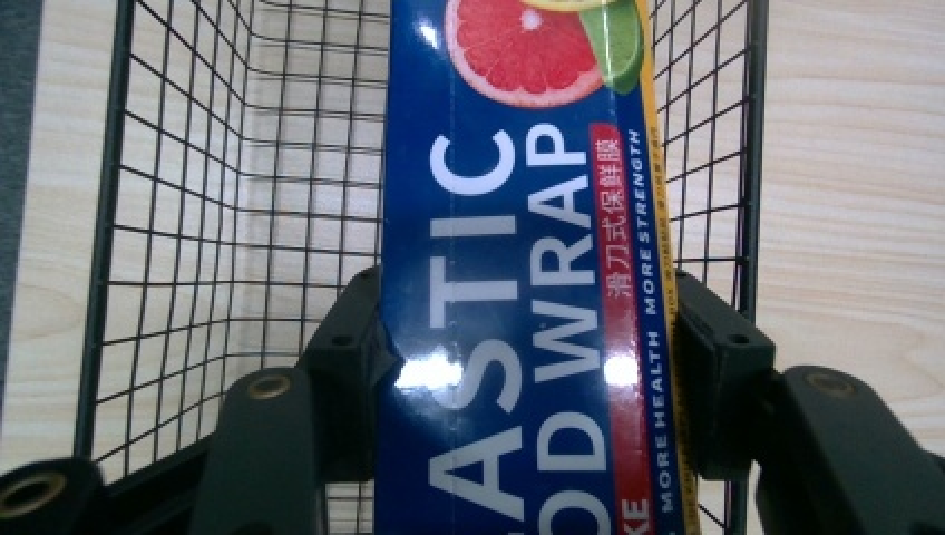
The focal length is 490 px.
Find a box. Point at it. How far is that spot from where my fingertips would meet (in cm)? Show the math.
Where the fingertips would meet: pixel (514, 299), depth ≈ 11.4 cm
Box: pixel (533, 422), depth ≈ 7.5 cm
Ahead = object depth − fingertip depth = 7.5 − 11.4 = -3.9 cm
Right of the fingertips ≈ 0.0 cm
Down from the fingertips ≈ 1.7 cm
Straight-line distance = √(ahead² + right² + down²) = √((-3.9)² + 0.0² + 1.7²) = 4.3 cm
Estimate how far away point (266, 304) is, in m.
0.178
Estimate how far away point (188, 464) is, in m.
0.065
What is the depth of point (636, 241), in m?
0.081
